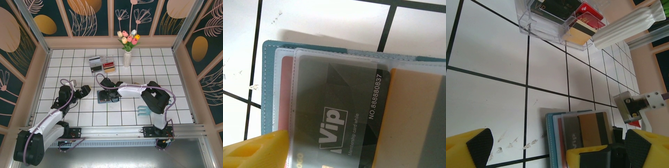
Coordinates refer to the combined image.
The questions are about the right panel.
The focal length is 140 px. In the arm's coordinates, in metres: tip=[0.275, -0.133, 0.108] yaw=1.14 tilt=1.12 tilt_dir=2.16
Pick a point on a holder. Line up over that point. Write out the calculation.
Holder: pixel (550, 140)
Going straight down, the gripper lands at: (494, 138)
Offset right in the picture ≈ 0.072 m
Offset up in the picture ≈ 0.000 m
Picture right, in the arm's axes = (cos(yaw), sin(yaw)) = (cos(1.14), sin(1.14)) = (0.418, 0.909)
Picture up, in the arm's axes = (-sin(yaw), cos(yaw)) = (-0.909, 0.418)
Move = offset right × picture right + offset up × picture up = 0.072 × (0.418, 0.909) + 0.000 × (-0.909, 0.418) = (0.030, 0.065) m
Goal = tip + move = (0.275, -0.133) + (0.030, 0.065) = (0.305, -0.068) m
Distance to move = √(0.030² + 0.065²) = 0.072 m
Lined up before moving (within 0.02 m)? 0.072 ≥ 0.02, so no
